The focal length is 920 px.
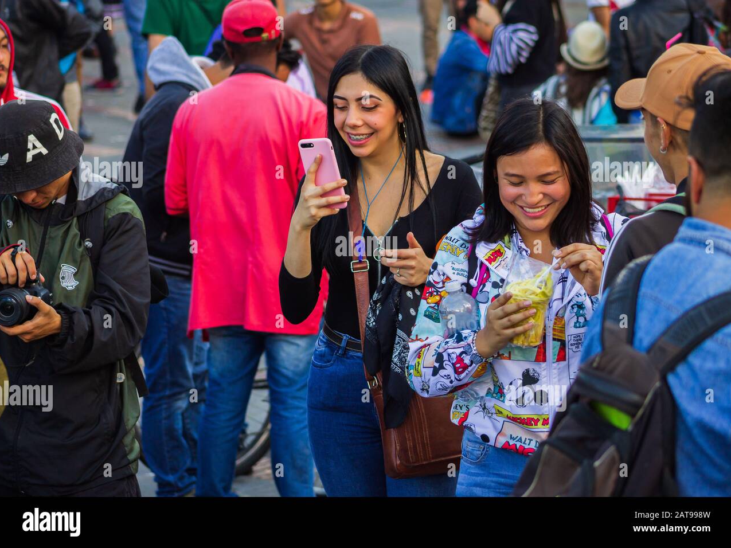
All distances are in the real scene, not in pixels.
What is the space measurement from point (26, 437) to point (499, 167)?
1724mm

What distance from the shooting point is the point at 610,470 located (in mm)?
1647

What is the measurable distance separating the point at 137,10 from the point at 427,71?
4.01 m

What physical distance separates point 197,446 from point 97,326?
1678 mm

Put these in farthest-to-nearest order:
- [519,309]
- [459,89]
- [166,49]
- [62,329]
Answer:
[459,89] > [166,49] > [62,329] > [519,309]

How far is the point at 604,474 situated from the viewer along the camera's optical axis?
1.64m

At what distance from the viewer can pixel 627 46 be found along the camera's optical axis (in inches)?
258

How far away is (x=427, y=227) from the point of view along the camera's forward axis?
3172 mm

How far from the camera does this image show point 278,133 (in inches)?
162

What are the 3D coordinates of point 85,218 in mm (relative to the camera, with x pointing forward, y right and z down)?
(3065, -934, -184)

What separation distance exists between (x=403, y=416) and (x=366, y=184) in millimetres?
856

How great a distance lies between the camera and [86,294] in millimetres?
3075

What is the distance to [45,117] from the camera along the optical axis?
304cm

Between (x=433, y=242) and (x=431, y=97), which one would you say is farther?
(x=431, y=97)

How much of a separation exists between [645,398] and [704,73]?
86 centimetres

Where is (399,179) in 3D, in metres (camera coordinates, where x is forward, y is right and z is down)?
(3.28, 0.12, -0.34)

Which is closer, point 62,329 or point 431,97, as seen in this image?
point 62,329

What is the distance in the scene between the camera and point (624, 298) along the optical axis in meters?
1.77

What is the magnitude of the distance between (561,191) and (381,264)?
75 cm

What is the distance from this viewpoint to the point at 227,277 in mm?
4231

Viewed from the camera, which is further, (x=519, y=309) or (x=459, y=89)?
(x=459, y=89)

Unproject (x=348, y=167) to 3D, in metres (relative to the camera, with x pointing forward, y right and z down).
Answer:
(3.32, -0.06, -0.39)

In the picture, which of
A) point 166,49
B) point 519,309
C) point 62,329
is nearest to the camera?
point 519,309
